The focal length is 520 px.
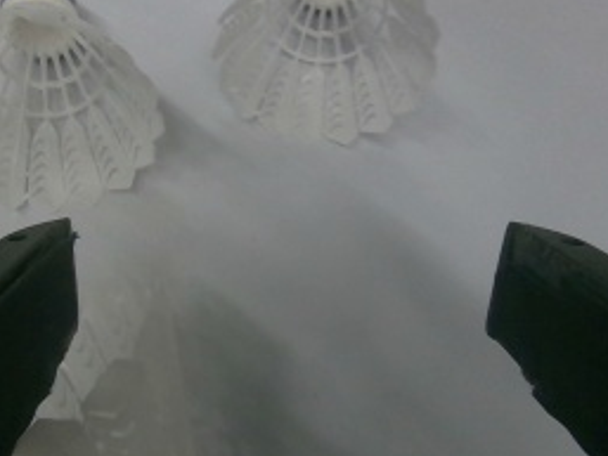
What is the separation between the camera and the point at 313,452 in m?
0.14

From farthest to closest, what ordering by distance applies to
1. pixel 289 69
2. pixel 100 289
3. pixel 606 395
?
pixel 289 69, pixel 100 289, pixel 606 395

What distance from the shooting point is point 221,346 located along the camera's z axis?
144 millimetres

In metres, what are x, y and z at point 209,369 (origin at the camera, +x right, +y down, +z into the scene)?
(-0.027, 0.039, 0.141)

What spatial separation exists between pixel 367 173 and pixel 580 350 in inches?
4.11

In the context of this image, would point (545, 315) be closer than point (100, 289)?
Yes

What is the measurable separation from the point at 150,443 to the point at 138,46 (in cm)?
13.5

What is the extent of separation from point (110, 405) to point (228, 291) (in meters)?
0.05

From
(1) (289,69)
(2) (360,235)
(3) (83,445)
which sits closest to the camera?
(3) (83,445)

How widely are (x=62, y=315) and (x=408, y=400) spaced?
10.1 cm

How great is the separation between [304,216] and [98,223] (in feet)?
0.21

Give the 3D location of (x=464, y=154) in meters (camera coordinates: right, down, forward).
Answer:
(0.054, -0.025, 0.185)

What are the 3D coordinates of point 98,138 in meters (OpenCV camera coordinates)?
(-0.067, -0.029, 0.159)

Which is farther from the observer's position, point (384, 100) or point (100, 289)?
point (384, 100)

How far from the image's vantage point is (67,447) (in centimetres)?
11.4

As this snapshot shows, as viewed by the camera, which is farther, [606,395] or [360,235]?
[360,235]

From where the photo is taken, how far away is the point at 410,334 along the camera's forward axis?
0.16 meters

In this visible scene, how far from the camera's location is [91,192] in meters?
0.15

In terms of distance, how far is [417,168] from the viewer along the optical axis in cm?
18.0

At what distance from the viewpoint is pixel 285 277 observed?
15.6 centimetres

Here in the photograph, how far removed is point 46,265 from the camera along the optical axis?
0.08m

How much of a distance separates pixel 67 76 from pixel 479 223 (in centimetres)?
14.4

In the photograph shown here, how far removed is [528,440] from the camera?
0.493 feet
